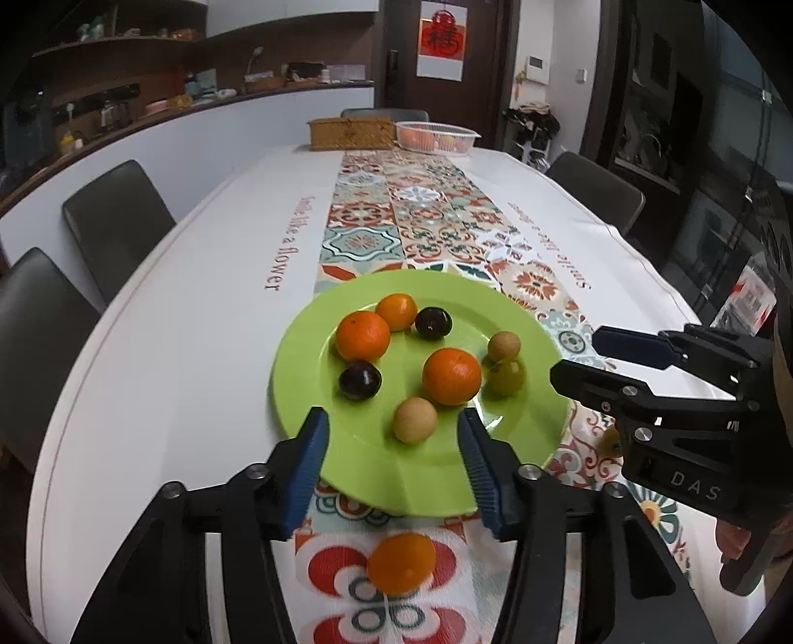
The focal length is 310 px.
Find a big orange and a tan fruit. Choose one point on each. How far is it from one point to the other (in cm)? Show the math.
Big orange: at (451, 375), depth ≈ 18.8 cm
Tan fruit: at (415, 419), depth ≈ 17.5 cm
Gap across the image ≈ 3.4 cm
Depth gap = 18.8 - 17.5 = 1.3 cm
Distance = √(gap across the image² + depth gap²) = √(3.4² + 1.3²) = 3.6 cm
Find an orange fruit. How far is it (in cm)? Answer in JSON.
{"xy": [402, 563], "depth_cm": 11.9}
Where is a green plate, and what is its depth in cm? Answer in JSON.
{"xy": [298, 397], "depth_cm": 19.4}
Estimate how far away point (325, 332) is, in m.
0.239
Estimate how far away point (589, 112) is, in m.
1.153
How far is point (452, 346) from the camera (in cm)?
24.8
